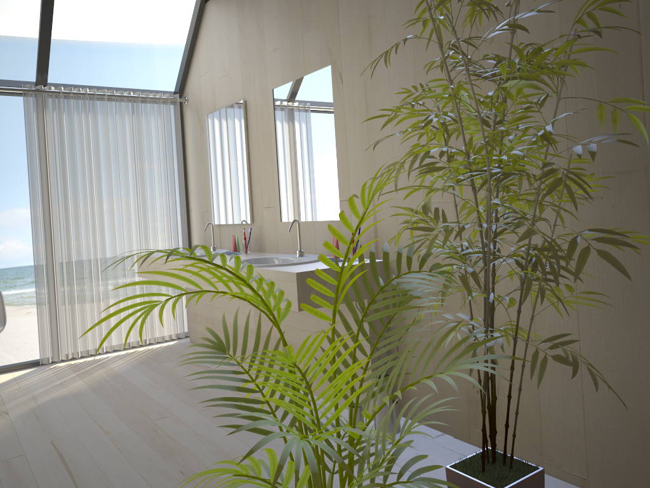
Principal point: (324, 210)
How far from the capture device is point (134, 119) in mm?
4629

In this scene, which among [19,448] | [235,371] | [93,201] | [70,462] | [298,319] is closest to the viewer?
[235,371]

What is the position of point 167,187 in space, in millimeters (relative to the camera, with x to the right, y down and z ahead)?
(-1318, -194, 4713)

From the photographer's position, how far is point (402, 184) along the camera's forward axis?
269 centimetres

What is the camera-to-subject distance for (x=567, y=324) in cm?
202

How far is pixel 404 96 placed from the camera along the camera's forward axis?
265cm

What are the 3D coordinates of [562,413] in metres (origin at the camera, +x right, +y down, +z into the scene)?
(0.87, 0.74, 2.06)

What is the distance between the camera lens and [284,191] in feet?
11.8

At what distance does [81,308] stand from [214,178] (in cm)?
143

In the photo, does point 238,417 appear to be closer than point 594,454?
Yes

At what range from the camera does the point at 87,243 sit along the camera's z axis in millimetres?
4361

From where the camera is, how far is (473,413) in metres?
2.41

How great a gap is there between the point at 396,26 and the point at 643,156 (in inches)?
51.8

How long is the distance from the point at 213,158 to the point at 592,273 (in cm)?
311

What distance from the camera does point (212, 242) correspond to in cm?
419

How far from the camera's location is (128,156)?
4.60 m

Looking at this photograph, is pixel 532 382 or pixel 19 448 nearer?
pixel 532 382

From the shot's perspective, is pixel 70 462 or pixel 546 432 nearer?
pixel 546 432

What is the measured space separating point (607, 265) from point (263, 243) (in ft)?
7.89

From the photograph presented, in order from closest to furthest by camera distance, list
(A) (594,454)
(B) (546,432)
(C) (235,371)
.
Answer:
(C) (235,371), (A) (594,454), (B) (546,432)

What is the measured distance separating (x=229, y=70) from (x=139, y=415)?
7.97 ft

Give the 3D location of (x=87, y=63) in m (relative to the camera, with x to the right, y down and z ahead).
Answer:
(-5.86, -3.62, 13.86)

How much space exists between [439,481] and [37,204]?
3.80 metres
